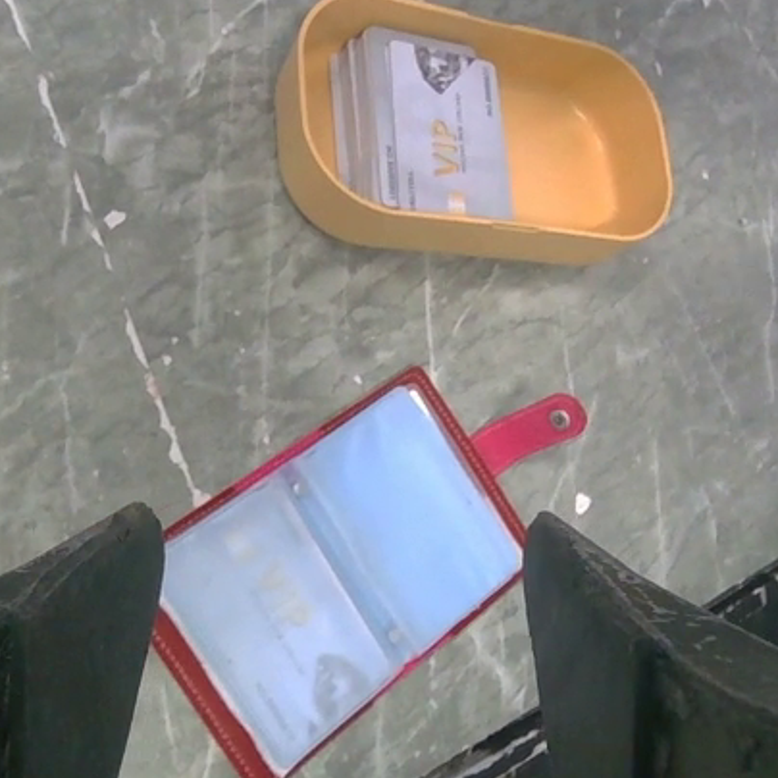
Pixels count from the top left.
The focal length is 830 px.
What's the minimum gripper opening that fits around the red card holder? Round it. Answer: Around 10 cm across.
Estimate the actual length of the red card holder. Round it. Answer: It comes to about 18 cm.
Say the depth of the pale credit card at <447, 101>. Round it. Answer: Approximately 37 cm.
